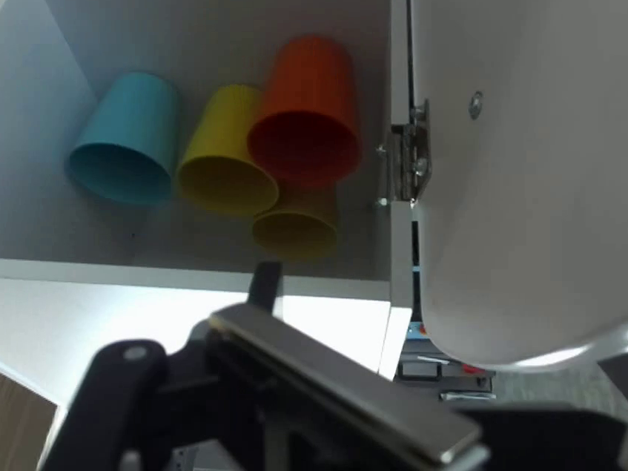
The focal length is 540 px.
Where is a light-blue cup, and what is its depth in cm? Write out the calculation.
Position in the image: (129, 123)
Endpoints: (115, 201), (135, 72)
Size in pixels = sqrt((135 - 115)^2 + (201 - 72)^2) = 131 px
Physical size: about 10.3 cm
Depth = focal length * physical size / size in pixels = 540 * 10.3 / 131 = 42.5 cm
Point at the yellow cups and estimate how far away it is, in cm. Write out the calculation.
Position in the image: (225, 130)
Endpoints: (211, 97), (233, 216)
Size in pixels = sqrt((233 - 211)^2 + (216 - 97)^2) = 121 px
Physical size: about 9.5 cm
Depth = focal length * physical size / size in pixels = 540 * 9.5 / 121 = 42.4 cm
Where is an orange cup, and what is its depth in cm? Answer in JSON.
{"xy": [310, 77], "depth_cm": 35.9}
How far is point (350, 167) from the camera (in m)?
0.382
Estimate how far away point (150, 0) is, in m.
0.371
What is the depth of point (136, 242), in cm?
53.7
